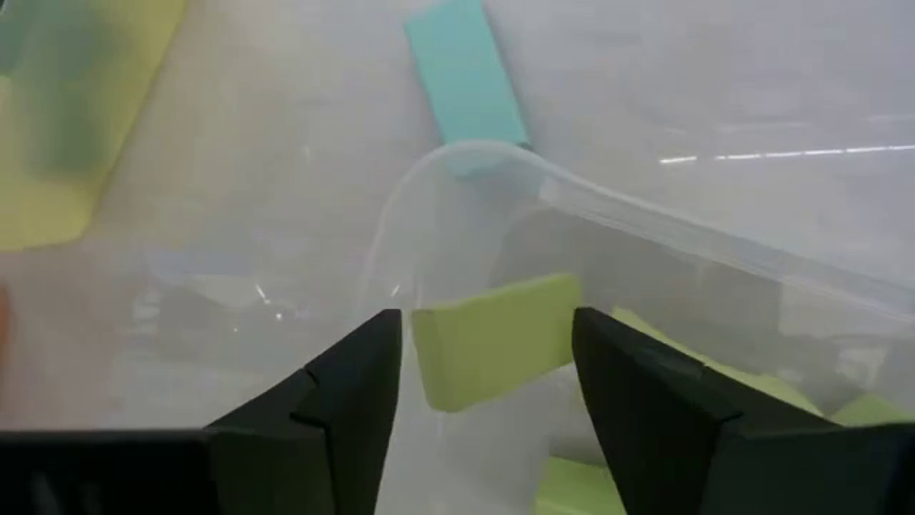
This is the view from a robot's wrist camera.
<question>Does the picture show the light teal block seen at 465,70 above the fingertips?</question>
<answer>Yes.</answer>
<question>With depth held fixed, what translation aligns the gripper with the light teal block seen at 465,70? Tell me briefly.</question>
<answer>Roughly 0.7 centimeters left and 5.9 centimeters up.</answer>
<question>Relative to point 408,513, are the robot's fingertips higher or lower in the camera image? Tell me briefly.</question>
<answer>The robot's fingertips are higher in the camera image.</answer>
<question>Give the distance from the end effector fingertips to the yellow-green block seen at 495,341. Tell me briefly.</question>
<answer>I'd put it at 0.3 centimeters.</answer>
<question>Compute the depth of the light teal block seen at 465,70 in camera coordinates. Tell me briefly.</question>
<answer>17.3 centimeters, roughly.</answer>
